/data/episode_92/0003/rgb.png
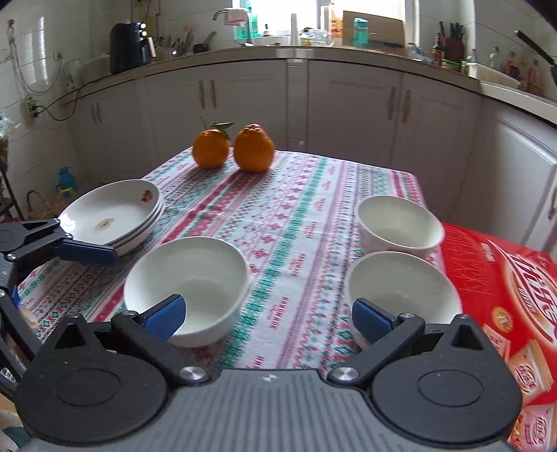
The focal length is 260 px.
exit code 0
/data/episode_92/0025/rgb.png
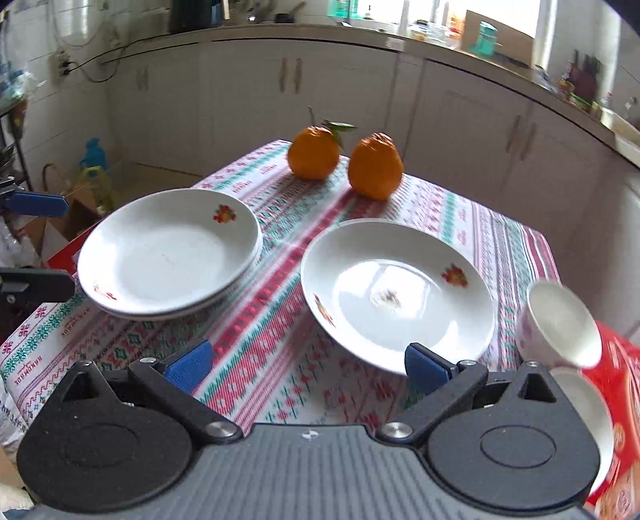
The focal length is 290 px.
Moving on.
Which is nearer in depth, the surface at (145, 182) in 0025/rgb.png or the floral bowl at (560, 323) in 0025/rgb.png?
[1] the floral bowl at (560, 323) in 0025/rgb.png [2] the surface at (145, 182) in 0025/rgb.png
1
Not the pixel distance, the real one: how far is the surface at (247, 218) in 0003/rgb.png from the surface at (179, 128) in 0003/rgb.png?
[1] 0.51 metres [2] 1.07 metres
2
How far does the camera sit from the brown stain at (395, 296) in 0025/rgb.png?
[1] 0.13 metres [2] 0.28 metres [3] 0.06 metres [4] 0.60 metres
2
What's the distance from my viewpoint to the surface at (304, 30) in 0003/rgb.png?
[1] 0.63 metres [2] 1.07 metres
2
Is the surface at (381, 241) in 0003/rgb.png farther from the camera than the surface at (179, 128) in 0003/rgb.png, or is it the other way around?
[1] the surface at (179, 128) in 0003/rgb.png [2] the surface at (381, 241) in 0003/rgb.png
1
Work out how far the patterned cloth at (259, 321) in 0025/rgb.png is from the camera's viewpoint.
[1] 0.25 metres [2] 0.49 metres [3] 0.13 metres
1
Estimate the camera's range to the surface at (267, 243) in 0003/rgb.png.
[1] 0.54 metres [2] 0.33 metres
2
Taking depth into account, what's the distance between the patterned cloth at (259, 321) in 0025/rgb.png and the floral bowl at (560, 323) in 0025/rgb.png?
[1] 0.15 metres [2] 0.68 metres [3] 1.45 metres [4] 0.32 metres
4
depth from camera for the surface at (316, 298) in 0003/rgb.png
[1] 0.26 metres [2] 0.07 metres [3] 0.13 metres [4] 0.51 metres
1
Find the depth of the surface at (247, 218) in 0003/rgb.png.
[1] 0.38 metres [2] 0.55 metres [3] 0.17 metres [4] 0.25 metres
1
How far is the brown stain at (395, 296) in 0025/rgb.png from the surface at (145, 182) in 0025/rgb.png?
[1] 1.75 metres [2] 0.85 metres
1
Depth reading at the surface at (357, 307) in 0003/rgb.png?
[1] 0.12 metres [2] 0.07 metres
1
